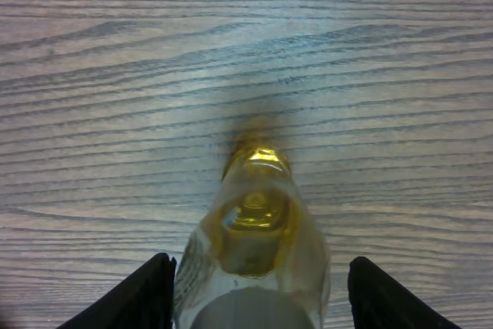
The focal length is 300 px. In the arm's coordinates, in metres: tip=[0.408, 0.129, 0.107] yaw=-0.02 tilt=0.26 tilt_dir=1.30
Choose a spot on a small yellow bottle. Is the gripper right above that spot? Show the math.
Small yellow bottle: pixel (252, 283)
Spot straight below the gripper: (259, 183)
Offset right in the image ≈ -0.005 m
Offset up in the image ≈ 0.011 m (measured in the arm's xy plane; from this camera angle, the point appears below the landing spot)
Image right, in the arm's axes = (cos(yaw), sin(yaw)) = (cos(-0.02), sin(-0.02)) = (1.000, -0.020)
Image up, in the arm's axes = (-sin(yaw), cos(yaw)) = (0.020, 1.000)
Move = offset right × image right + offset up × image up = -0.005 × (1.000, -0.020) + 0.011 × (0.020, 1.000) = (-0.005, 0.011) m
New position = tip + move = (0.408, 0.129) + (-0.005, 0.011) = (0.403, 0.140) m
Length of the move = √((-0.005)² + 0.011²) = 0.012 m
Lined up (within 0.02 m)? 0.012 < 0.02, so yes
